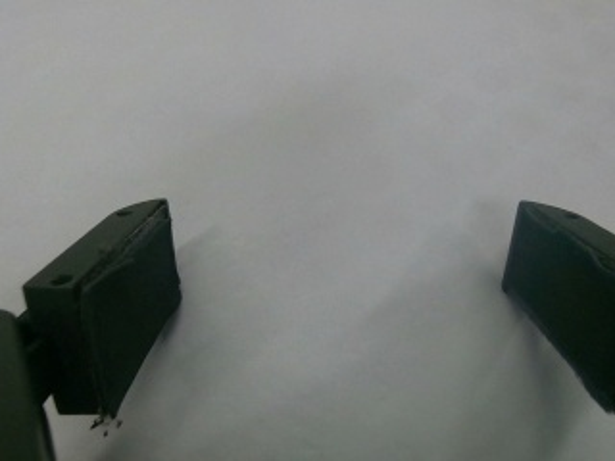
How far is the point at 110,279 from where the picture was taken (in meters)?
0.07

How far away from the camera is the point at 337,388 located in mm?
93

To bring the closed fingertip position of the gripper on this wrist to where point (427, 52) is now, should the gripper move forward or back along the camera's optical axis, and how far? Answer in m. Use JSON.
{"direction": "forward", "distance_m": 0.025}

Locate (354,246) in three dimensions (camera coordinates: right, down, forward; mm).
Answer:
(12, 4, 108)

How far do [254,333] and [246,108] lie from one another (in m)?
0.07

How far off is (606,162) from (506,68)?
43 mm

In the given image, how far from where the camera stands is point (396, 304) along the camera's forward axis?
0.10m

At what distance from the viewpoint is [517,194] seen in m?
0.11

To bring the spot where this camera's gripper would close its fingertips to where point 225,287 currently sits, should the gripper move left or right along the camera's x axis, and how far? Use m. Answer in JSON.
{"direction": "left", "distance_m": 0.032}

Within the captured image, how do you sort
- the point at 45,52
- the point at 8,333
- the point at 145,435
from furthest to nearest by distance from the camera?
the point at 45,52
the point at 145,435
the point at 8,333

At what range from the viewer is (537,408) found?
9.2cm

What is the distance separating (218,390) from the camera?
0.306 ft

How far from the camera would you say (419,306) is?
101 mm

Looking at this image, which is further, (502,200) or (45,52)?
(45,52)

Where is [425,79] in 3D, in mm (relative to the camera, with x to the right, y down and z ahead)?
(37, -48, 131)

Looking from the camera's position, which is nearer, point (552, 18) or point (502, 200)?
point (502, 200)

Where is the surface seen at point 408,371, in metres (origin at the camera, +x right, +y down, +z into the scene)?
(0.023, 0.032, 0.095)

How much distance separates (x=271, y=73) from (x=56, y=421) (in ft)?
0.35

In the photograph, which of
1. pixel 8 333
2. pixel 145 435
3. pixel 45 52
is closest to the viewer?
pixel 8 333

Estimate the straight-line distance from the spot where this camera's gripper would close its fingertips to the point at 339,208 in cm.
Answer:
0.9

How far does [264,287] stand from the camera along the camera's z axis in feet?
0.34

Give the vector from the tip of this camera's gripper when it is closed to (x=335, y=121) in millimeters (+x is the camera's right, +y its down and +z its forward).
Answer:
(-4, -34, 13)

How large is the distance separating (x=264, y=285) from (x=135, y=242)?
0.117ft

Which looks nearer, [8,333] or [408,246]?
[8,333]

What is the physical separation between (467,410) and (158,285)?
7.2 centimetres

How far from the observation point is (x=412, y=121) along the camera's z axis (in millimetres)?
124

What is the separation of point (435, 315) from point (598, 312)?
3.7 cm
